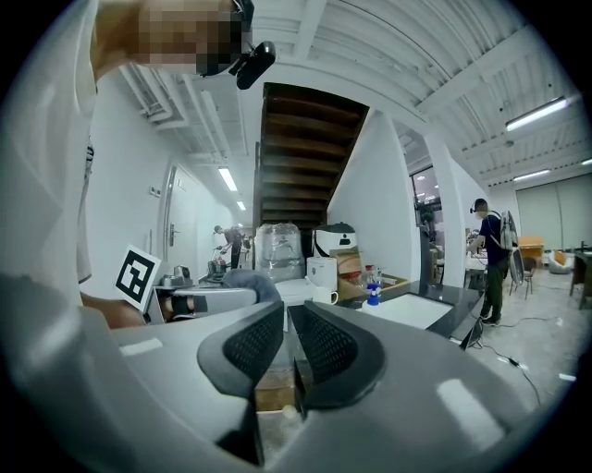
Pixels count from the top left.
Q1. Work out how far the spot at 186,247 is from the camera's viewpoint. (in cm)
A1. 200.5 cm

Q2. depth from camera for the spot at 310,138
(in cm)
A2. 163.7 cm

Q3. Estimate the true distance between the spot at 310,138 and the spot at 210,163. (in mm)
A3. 1818 mm

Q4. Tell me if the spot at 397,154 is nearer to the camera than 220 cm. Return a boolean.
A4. true

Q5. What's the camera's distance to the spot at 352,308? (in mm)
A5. 578 mm

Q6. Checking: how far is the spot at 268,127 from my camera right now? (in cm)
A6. 142.0 cm

